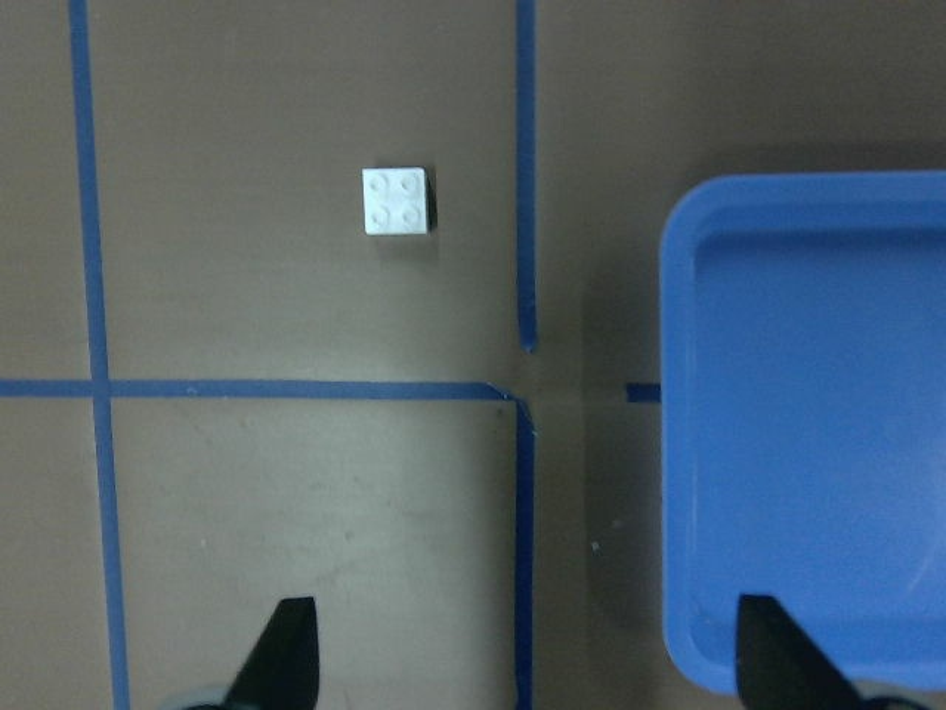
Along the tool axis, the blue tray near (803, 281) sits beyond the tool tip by 8.8 inches.
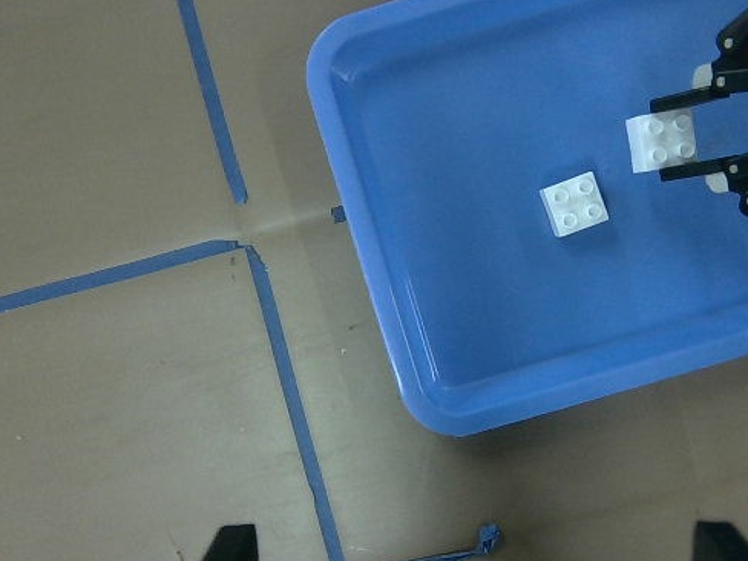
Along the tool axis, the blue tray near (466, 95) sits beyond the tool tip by 12.4 inches.
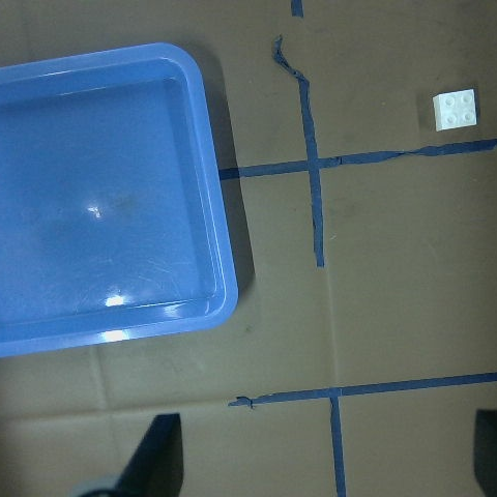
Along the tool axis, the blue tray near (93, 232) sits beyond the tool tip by 12.8 inches.
